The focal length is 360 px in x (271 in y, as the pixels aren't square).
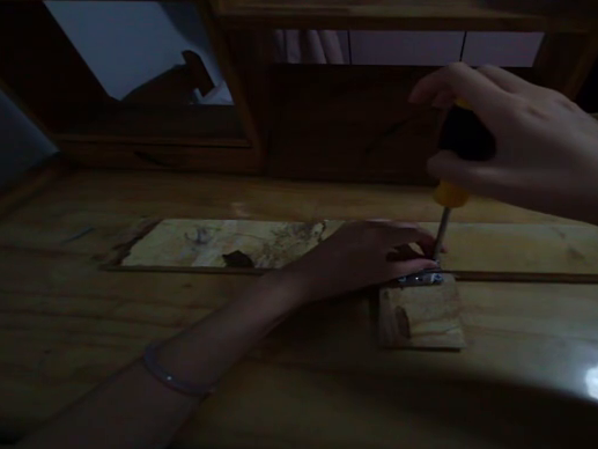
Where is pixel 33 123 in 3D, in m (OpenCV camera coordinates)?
(-0.347, -0.183, 0.543)

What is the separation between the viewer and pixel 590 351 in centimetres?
26.8

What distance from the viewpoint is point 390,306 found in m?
0.323

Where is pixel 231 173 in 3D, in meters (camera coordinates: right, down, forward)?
(-0.095, -0.101, 0.549)

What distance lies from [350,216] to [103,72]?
0.834 m

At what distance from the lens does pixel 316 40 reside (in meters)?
0.952

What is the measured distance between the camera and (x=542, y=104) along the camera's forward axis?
14.2cm

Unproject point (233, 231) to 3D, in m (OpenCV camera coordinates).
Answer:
(-0.070, 0.008, 0.430)

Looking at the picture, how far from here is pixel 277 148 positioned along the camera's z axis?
1.642 ft

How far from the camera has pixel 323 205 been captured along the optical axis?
1.520ft

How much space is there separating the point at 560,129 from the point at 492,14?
0.777ft

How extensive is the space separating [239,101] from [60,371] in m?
0.357

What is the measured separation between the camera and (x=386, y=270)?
0.297 metres

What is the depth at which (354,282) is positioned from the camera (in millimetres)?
294

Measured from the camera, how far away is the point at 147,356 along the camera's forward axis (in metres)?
0.288
